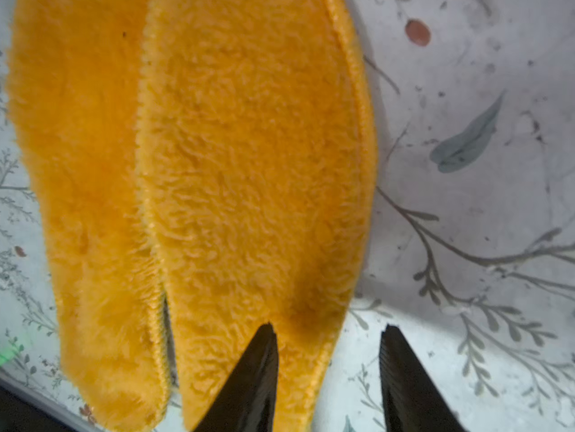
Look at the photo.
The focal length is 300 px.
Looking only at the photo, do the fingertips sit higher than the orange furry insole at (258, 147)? No.
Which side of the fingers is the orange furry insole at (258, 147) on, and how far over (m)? Roughly 0.023 metres left.
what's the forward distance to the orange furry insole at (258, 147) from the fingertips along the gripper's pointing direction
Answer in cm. Approximately 2.7 centimetres.
